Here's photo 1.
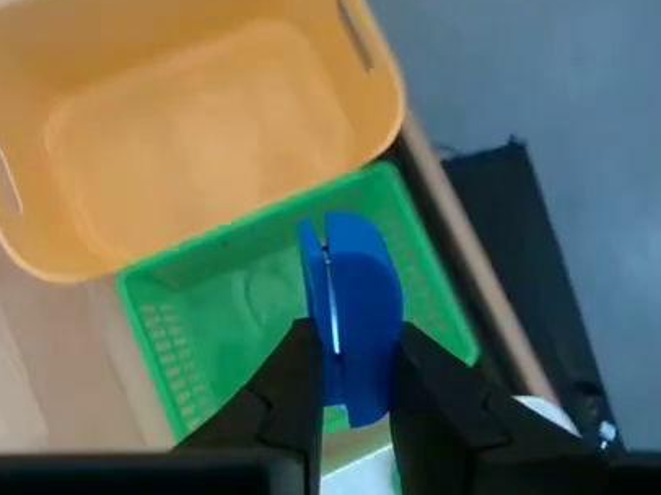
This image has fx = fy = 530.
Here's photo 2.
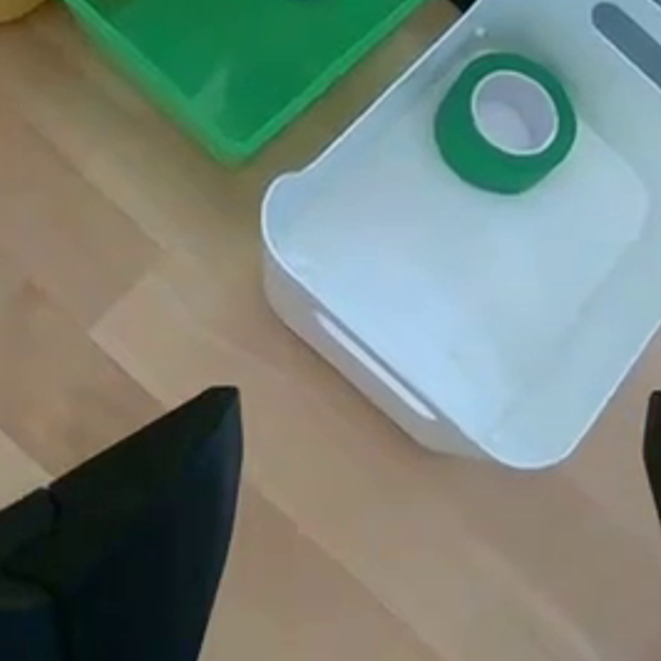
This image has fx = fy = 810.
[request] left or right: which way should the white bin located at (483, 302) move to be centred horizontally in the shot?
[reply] Left
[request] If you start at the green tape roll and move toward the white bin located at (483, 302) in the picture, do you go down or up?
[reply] Down
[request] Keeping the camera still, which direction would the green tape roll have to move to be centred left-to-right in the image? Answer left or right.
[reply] Left
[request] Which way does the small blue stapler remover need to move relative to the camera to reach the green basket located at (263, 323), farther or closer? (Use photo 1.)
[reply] Farther
